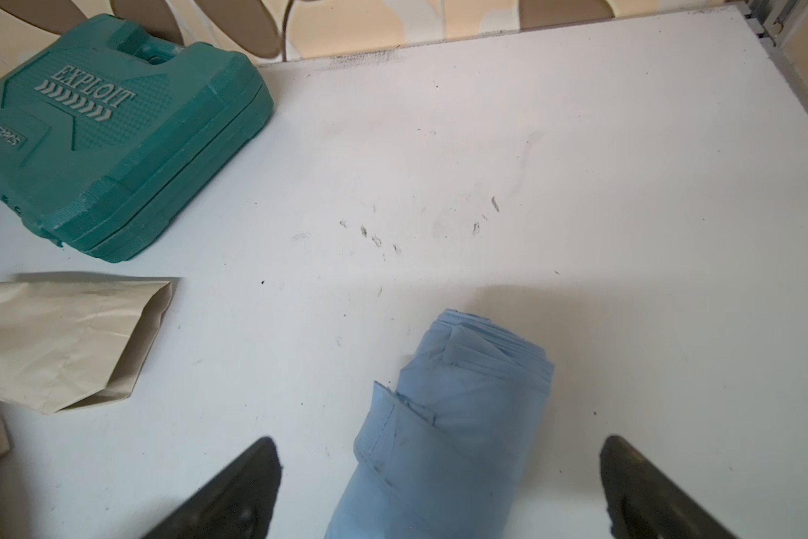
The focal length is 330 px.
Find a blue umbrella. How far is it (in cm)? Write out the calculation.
Pixel: (457, 415)
Edges: (359, 430), (517, 484)
Size in the image = sqrt((517 - 359)^2 + (484 - 430)^2) = 167 px
Real size ≈ 7.3 cm
Distance = focal length * real size / size in the image = 330 * 7.3 / 167 = 14.4 cm
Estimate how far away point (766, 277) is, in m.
0.19
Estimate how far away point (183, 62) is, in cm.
28.2
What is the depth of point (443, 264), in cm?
22.6
